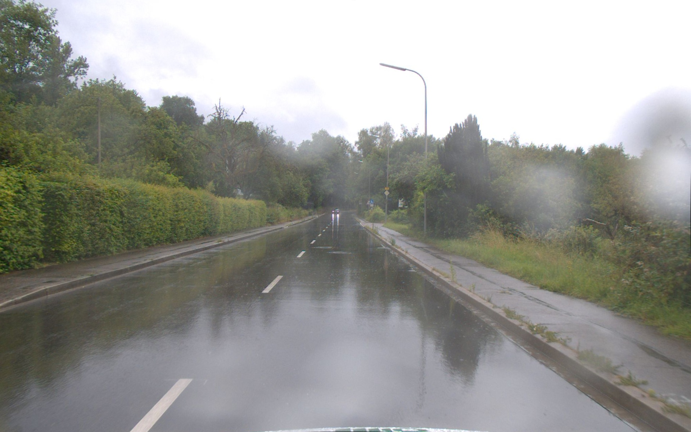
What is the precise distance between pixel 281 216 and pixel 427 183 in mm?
39468

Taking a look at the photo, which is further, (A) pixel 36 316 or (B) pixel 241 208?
(B) pixel 241 208

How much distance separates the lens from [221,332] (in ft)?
23.9

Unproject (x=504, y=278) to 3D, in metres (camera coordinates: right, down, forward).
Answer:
(3.52, 1.44, 13.34)

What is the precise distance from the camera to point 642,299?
28.8 feet

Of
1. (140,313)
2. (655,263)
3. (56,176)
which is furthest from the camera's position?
(140,313)

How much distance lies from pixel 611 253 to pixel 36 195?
12.4m

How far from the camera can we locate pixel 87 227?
15.7m

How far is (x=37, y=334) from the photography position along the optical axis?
1297 centimetres

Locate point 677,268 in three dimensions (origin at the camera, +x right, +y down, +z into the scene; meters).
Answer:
(5.11, 0.82, 9.08)

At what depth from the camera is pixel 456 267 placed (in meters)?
15.5

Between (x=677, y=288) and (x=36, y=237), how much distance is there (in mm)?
12819

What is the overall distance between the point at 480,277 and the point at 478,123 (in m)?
14.9

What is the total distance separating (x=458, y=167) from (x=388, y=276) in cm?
3428

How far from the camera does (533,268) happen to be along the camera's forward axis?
1365cm

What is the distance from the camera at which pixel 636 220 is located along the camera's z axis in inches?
484

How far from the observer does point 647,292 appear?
8762mm

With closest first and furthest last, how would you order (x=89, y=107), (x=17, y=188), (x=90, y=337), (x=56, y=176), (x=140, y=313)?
(x=17, y=188) → (x=56, y=176) → (x=90, y=337) → (x=140, y=313) → (x=89, y=107)

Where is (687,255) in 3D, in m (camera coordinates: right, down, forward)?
(4.76, 0.57, 8.21)

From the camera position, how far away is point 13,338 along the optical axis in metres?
12.1

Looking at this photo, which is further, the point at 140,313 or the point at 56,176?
the point at 140,313

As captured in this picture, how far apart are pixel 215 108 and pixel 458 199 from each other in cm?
3979

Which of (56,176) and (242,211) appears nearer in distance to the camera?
(56,176)
